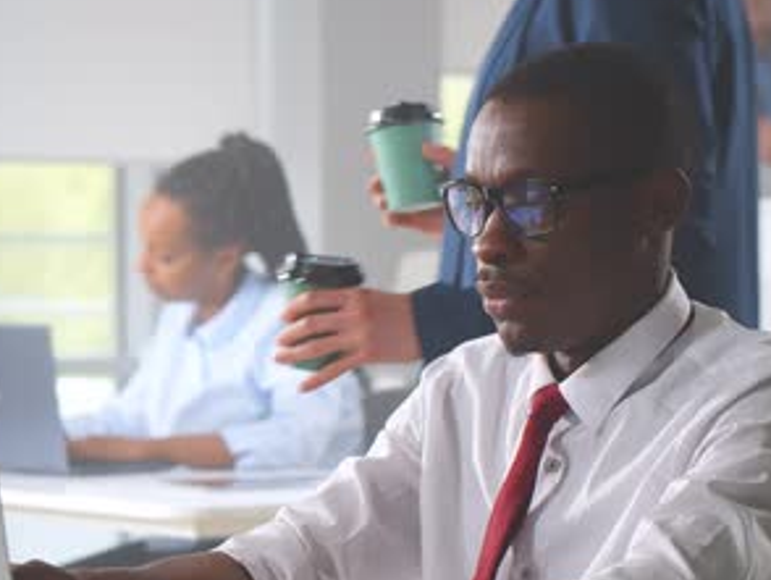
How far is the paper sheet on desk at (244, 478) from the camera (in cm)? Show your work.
Endpoints: (161, 480), (323, 478)
True size ≈ 27.1 cm
Size in pixels = √((323 − 161)² + (480 − 478)²) = 162 px
Focal length ≈ 2410 px
Distance = focal length × true size / size in pixels = 2410 × 27.1 / 162 = 403.2 cm
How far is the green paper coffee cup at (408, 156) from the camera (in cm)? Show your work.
Endpoints: (402, 100), (406, 213)
True size ≈ 11.8 cm
Size in pixels = √((406 − 402)² + (213 − 100)²) = 113 px
Distance = focal length × true size / size in pixels = 2410 × 11.8 / 113 = 251.7 cm
